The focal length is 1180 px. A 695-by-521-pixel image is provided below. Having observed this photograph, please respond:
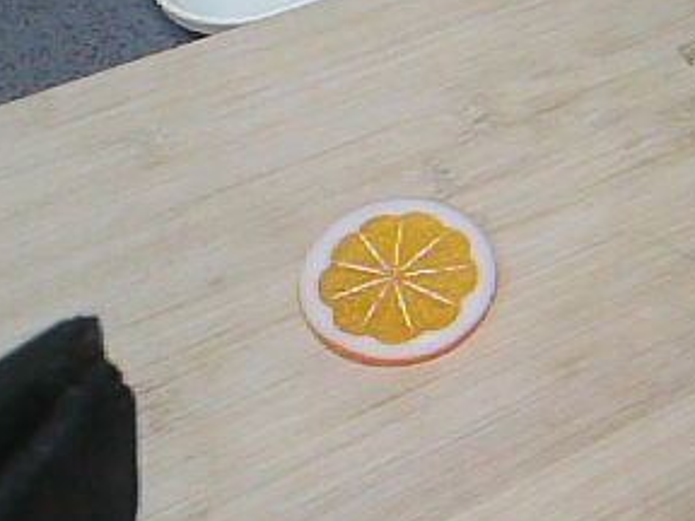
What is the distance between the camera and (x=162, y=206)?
1.249 ft

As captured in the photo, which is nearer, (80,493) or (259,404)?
(80,493)

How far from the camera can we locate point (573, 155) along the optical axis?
37.5cm

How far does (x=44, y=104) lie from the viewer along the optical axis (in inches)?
16.27

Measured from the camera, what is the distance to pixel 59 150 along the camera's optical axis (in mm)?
400

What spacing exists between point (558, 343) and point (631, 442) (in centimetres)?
3.6

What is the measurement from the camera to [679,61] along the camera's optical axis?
1.295 ft

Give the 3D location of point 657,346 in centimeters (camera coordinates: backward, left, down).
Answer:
(-32.7, -8.7, 2.5)

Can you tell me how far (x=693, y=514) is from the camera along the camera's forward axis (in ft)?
0.974

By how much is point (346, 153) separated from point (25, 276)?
102 millimetres

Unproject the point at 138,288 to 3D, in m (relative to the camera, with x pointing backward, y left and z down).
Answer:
(-0.362, 0.060, 0.008)

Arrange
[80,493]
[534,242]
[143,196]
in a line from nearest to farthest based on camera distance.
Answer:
[80,493] < [534,242] < [143,196]

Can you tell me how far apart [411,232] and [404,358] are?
4.4cm

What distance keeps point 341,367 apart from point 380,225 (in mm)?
49

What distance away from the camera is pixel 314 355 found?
339 millimetres

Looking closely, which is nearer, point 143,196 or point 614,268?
point 614,268

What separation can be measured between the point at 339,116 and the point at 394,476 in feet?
0.438

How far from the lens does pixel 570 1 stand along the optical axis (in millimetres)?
422

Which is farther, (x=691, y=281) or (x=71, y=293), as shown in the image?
(x=71, y=293)

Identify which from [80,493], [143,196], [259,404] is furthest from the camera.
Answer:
[143,196]

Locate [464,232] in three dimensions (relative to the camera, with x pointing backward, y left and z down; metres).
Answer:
(-0.357, -0.035, -0.008)

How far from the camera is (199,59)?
42.1 cm
